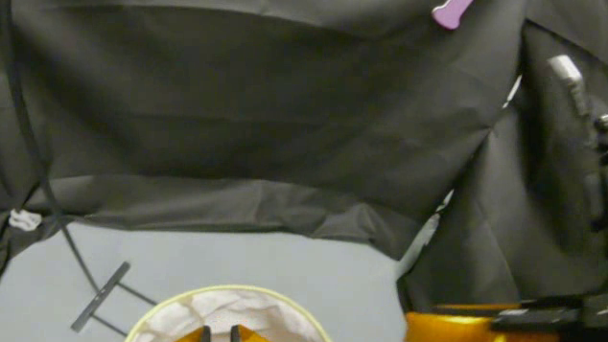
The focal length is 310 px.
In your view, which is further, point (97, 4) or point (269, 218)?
point (269, 218)

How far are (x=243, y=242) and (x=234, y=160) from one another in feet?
1.157

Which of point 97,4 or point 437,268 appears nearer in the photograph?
point 97,4

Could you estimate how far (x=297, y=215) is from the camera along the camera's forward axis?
104.9 centimetres

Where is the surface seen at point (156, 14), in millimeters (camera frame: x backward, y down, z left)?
(-528, -390, 286)

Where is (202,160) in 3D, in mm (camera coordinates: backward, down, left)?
(-853, -37, 286)

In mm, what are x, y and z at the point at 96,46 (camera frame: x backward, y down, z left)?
(-529, -338, 440)

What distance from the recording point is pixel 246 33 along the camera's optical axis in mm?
616

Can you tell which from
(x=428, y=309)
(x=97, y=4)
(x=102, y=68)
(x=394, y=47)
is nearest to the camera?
(x=97, y=4)

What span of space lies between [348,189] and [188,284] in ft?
2.061

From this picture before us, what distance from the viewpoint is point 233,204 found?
989 mm

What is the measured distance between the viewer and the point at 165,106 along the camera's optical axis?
70.0 cm

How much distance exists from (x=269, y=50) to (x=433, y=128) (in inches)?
22.05

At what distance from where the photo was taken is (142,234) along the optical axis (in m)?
0.956

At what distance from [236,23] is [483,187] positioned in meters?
0.857

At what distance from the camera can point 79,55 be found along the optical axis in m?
0.528

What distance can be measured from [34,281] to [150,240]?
1.560 ft

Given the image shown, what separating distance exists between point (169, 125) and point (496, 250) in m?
1.005

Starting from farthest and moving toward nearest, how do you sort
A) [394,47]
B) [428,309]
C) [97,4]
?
1. [428,309]
2. [394,47]
3. [97,4]

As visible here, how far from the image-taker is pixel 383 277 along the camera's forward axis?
1052 mm

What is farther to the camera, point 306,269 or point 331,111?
point 306,269

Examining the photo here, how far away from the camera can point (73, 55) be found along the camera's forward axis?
52.2cm

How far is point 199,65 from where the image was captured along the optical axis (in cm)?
64.5
